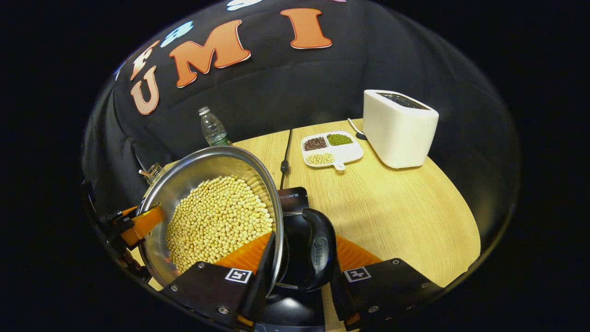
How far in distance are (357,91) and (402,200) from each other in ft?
1.653

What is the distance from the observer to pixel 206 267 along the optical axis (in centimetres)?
6.5

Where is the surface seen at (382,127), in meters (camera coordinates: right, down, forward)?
(0.188, -0.126, 0.264)

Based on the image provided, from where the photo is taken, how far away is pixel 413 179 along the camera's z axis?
26.1 centimetres

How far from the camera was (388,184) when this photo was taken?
271 millimetres

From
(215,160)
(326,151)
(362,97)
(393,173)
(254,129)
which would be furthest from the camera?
(254,129)

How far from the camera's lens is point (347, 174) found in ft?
1.044

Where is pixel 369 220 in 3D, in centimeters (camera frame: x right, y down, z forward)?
(13.0, 7.7, 22.8)

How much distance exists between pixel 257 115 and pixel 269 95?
0.359 feet

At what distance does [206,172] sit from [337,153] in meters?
0.295

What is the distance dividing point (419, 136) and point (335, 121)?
41.3 centimetres

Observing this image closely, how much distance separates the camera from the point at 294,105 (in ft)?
1.748

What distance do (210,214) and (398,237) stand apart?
0.989ft

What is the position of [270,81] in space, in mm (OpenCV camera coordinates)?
(-87, -422, 455)

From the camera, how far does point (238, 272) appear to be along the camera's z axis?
0.219 feet

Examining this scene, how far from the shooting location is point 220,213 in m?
0.198

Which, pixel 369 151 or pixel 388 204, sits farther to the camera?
pixel 369 151

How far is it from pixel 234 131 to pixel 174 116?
0.376m

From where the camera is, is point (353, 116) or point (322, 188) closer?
point (322, 188)

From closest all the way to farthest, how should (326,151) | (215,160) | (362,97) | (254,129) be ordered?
(215,160) → (326,151) → (362,97) → (254,129)

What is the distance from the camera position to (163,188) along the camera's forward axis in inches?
8.11

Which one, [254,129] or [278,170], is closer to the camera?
[278,170]

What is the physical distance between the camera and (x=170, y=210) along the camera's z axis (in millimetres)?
212
